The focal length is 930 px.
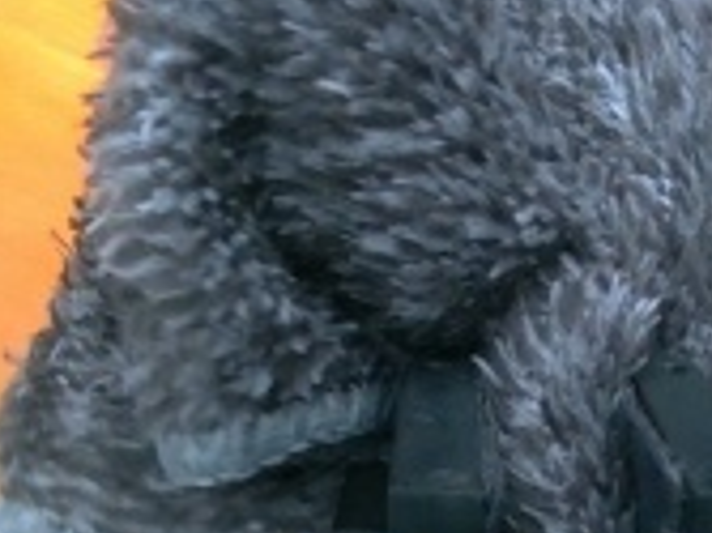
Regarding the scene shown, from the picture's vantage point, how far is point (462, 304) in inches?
3.71

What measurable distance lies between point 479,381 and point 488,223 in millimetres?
16

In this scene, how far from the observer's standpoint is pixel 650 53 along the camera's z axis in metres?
0.102

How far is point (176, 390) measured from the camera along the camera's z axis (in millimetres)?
91

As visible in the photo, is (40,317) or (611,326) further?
(40,317)

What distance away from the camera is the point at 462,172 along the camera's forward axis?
93 mm

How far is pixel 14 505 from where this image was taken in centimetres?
9.9

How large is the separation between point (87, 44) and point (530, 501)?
0.266 feet

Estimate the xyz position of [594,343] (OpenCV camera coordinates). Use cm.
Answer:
(2.4, 0.8, 9.0)

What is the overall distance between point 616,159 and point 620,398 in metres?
0.025

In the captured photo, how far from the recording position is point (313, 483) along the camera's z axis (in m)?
0.096

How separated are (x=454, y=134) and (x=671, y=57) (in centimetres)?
3.0

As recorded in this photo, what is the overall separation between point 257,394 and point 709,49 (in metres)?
0.068

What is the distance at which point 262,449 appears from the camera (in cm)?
9.2

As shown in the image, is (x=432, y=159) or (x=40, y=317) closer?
(x=432, y=159)

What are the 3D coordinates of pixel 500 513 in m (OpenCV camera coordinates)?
(0.013, 0.022, 0.082)

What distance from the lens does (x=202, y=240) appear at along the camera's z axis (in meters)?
0.090

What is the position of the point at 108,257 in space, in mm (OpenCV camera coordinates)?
(-23, -1, 91)

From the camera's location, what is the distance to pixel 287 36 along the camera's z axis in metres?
0.094

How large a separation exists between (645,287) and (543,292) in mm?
11
